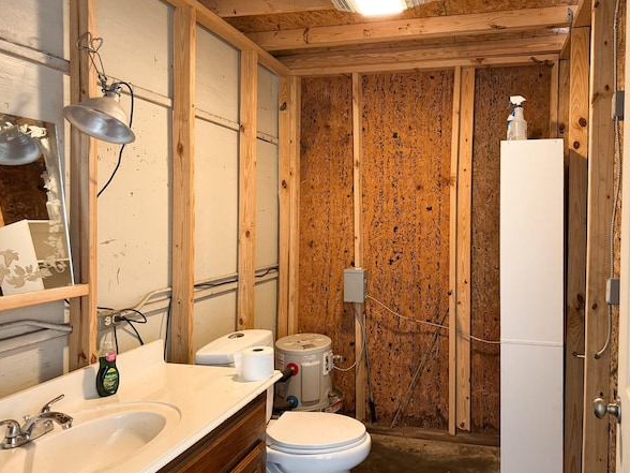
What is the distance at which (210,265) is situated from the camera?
114 inches

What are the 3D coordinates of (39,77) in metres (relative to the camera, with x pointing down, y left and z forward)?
(-0.53, 0.92, 1.80)

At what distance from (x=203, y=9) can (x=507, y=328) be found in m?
2.19

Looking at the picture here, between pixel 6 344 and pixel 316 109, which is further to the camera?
pixel 316 109

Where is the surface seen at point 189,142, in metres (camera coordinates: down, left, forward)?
(-0.43, 0.58, 2.49)

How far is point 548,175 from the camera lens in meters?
2.76

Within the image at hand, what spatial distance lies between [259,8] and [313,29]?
1.91 ft

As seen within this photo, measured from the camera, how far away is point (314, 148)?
12.8ft

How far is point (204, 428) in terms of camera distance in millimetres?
1592

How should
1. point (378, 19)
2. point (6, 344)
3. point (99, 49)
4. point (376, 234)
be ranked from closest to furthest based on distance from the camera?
point (6, 344) < point (99, 49) < point (378, 19) < point (376, 234)

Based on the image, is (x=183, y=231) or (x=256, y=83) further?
(x=256, y=83)

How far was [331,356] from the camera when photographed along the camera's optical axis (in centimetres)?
346

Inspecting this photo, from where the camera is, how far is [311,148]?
391 cm

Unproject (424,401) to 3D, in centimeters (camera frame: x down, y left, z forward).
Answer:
(112, -75, 373)

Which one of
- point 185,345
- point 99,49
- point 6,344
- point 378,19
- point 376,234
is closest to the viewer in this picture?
point 6,344

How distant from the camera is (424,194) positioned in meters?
3.69

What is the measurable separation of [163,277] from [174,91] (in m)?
0.85

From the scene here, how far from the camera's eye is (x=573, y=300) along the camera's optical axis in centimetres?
287

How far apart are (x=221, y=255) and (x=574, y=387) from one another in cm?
205

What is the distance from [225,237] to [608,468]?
6.82 ft

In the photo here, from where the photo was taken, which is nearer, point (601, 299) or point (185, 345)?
point (601, 299)

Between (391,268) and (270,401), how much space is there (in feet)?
4.86

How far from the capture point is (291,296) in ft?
12.5
